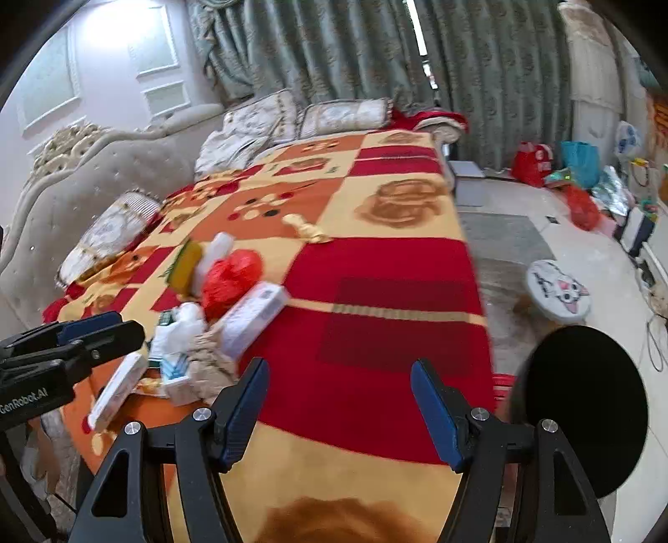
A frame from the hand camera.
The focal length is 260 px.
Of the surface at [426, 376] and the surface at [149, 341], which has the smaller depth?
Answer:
the surface at [426, 376]
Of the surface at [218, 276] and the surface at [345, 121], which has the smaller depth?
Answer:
the surface at [218, 276]
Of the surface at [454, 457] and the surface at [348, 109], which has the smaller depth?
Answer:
the surface at [454, 457]
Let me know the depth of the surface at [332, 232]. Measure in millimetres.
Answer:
379 mm
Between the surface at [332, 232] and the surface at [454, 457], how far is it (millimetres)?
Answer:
351 mm
